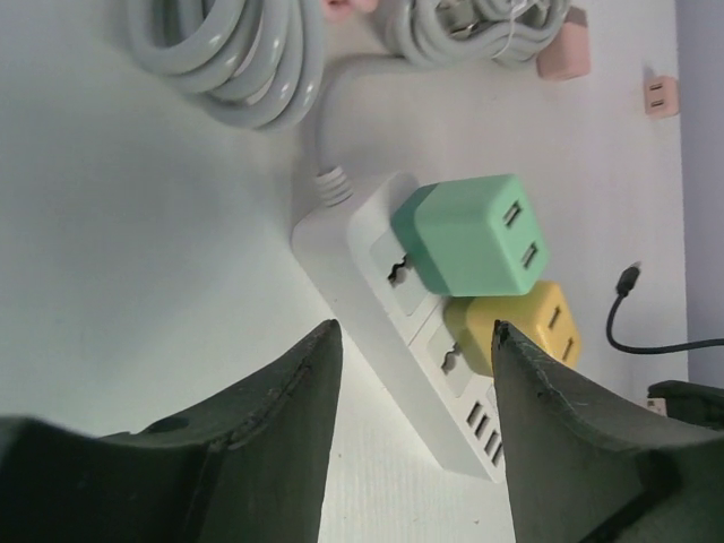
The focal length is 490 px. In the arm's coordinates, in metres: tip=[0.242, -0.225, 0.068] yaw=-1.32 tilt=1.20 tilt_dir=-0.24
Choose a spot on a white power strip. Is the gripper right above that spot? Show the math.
White power strip: at (350, 253)
Where the gripper would land: (297, 328)
Offset right in the picture ~ 0.000 m
Offset up in the picture ~ 0.027 m
Picture right, in the arm's axes = (cos(yaw), sin(yaw)) = (cos(-1.32), sin(-1.32)) = (0.248, -0.969)
Picture up, in the arm's axes = (-sin(yaw), cos(yaw)) = (0.969, 0.248)
Move = offset right * picture right + offset up * picture up = 0.000 * (0.248, -0.969) + 0.027 * (0.969, 0.248) = (0.026, 0.007) m
New position = tip + move = (0.242, -0.225) + (0.026, 0.007) = (0.268, -0.218) m
Distance to move = sqrt(0.026**2 + 0.007**2) = 0.027 m
Lined up (within 0.02 m)? 0.027 >= 0.02, so no
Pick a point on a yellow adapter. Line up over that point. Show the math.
Yellow adapter: at (536, 311)
Where the gripper would land: (297, 328)
Offset right in the picture ~ 0.054 m
Offset up in the picture ~ 0.007 m
Picture right, in the arm's axes = (cos(yaw), sin(yaw)) = (cos(-1.32), sin(-1.32)) = (0.248, -0.969)
Picture up, in the arm's axes = (-sin(yaw), cos(yaw)) = (0.969, 0.248)
Move = offset right * picture right + offset up * picture up = 0.054 * (0.248, -0.969) + 0.007 * (0.969, 0.248) = (0.020, -0.051) m
New position = tip + move = (0.242, -0.225) + (0.020, -0.051) = (0.262, -0.276) m
Distance to move = sqrt(0.020**2 + (-0.051)**2) = 0.055 m
Lined up to begin with (within 0.02 m)? 0.055 >= 0.02, so no
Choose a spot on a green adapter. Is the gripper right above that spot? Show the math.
Green adapter: at (466, 231)
Where the gripper would land: (297, 328)
Offset right in the picture ~ 0.019 m
Offset up in the picture ~ 0.033 m
Picture right, in the arm's axes = (cos(yaw), sin(yaw)) = (cos(-1.32), sin(-1.32)) = (0.248, -0.969)
Picture up, in the arm's axes = (-sin(yaw), cos(yaw)) = (0.969, 0.248)
Move = offset right * picture right + offset up * picture up = 0.019 * (0.248, -0.969) + 0.033 * (0.969, 0.248) = (0.037, -0.010) m
New position = tip + move = (0.242, -0.225) + (0.037, -0.010) = (0.279, -0.235) m
Distance to move = sqrt(0.037**2 + (-0.010)**2) = 0.038 m
Lined up (within 0.02 m)? 0.038 >= 0.02, so no
